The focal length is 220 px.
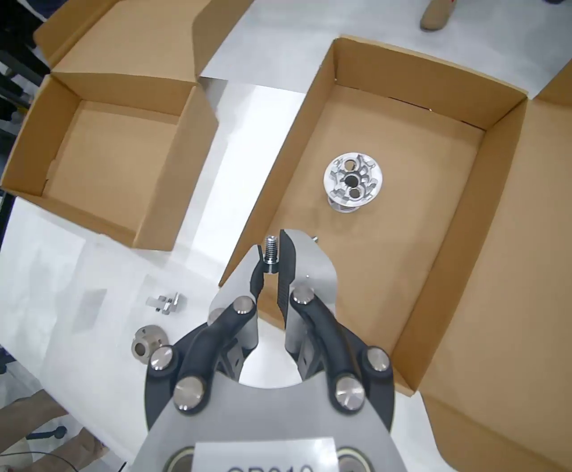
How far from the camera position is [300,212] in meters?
0.301

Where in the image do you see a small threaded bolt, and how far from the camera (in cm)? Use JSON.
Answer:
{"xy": [271, 250], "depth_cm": 12.2}

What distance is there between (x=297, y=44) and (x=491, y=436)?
136.4cm

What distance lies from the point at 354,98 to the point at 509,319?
304mm

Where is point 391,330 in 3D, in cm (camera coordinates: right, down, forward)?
(13.3, 12.0, 26.0)

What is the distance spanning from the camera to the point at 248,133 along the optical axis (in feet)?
1.065

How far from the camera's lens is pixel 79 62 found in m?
0.324

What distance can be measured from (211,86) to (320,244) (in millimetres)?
310

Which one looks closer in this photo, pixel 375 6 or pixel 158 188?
pixel 158 188

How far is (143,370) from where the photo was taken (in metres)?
0.312

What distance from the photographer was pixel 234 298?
9.0 cm

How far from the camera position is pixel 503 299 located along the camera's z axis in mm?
174

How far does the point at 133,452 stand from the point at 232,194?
1.367ft

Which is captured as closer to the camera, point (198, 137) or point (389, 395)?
point (389, 395)

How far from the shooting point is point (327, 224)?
295mm

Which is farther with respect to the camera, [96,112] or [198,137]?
[96,112]

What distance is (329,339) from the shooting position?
2.82 inches

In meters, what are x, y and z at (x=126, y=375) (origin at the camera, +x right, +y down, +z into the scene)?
(-0.242, 0.220, 0.318)
